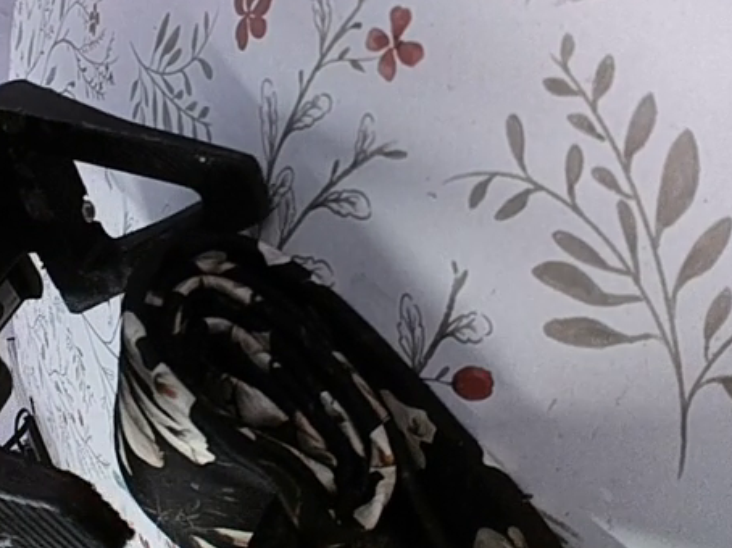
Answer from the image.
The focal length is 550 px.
Query: depth from camera for the spot at <513, 216>
A. 0.07 m B. 0.12 m
Result: A. 0.07 m
Query: In this picture, how far from the camera is the spot at <452, 107>?
A. 0.15 m B. 0.08 m C. 0.27 m D. 0.50 m
Result: B. 0.08 m
Query: Looking at this photo, what's the depth of the spot at <268, 348>?
A. 0.14 m B. 0.28 m C. 0.20 m D. 0.09 m
Result: D. 0.09 m
Query: Does the spot at <373, 543> lie beyond 0.1 m of the camera?
A. Yes B. No
Result: B. No
Query: From the camera, how far is the spot at <329, 490>?
A. 0.08 m B. 0.12 m
Result: A. 0.08 m
Query: How far is the spot at <434, 211> located from the spot at <268, 348>?
A. 0.05 m B. 0.04 m
Result: B. 0.04 m
Query: What's the depth of the spot at <434, 211> in this frame?
A. 0.05 m B. 0.08 m C. 0.13 m
Result: B. 0.08 m
